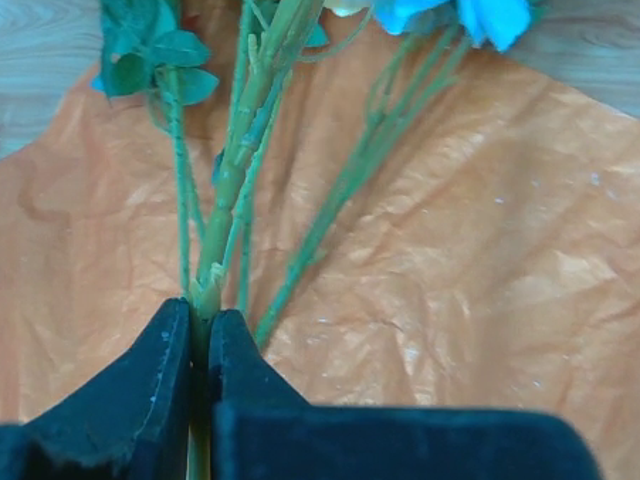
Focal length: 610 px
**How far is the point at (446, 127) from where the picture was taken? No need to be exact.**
The depth is 12 inches.

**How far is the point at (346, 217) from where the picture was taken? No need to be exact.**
The depth is 12 inches.

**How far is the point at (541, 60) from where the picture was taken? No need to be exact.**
The depth is 11 inches.

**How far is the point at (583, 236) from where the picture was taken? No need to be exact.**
The depth is 10 inches.

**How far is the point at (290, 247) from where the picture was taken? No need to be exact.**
The depth is 12 inches.

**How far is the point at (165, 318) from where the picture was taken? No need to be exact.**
The depth is 5 inches.

